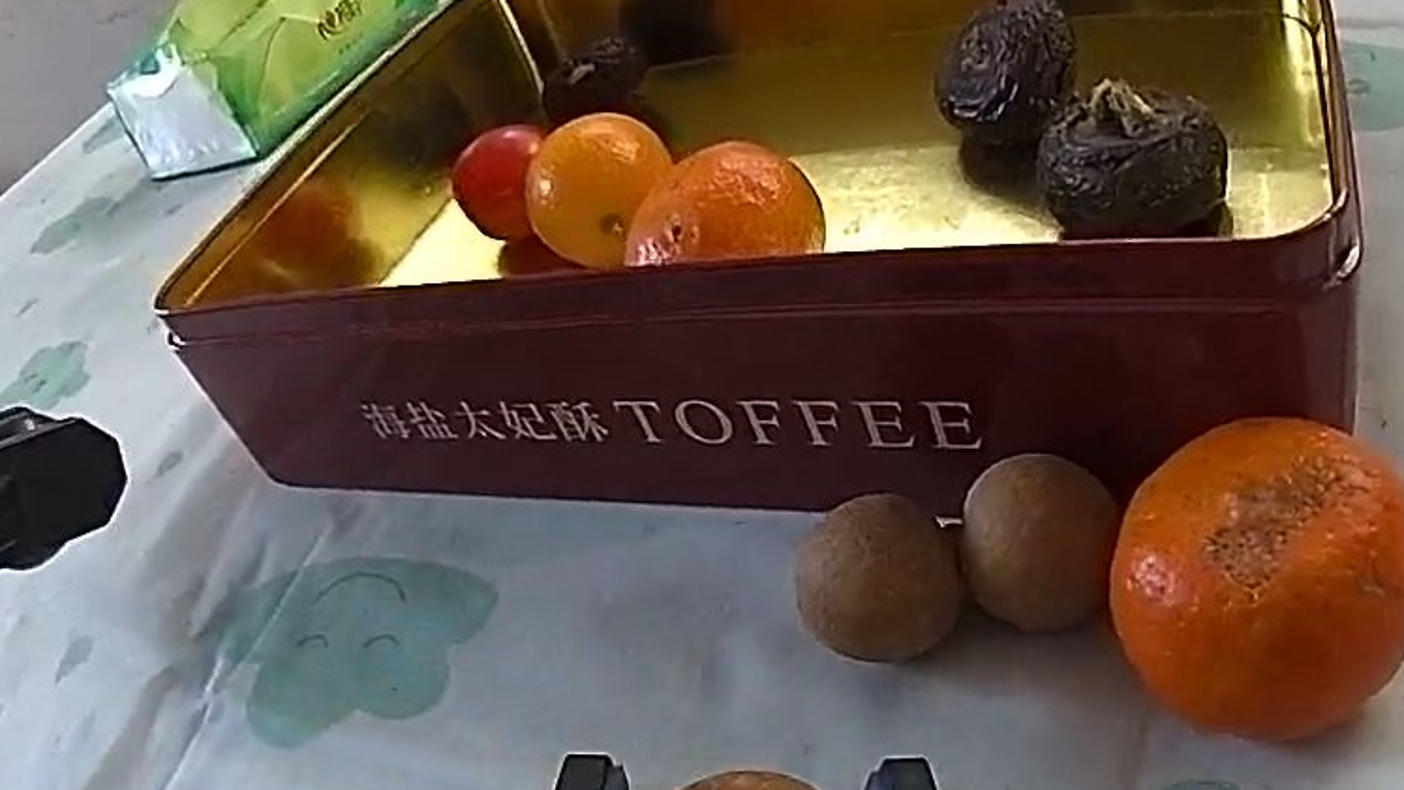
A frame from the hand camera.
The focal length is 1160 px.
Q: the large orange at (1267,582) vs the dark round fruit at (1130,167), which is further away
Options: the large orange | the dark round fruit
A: the dark round fruit
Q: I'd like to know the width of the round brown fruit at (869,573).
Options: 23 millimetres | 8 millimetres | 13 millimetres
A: 23 millimetres
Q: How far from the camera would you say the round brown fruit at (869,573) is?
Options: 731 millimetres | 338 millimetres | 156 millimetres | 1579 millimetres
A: 156 millimetres
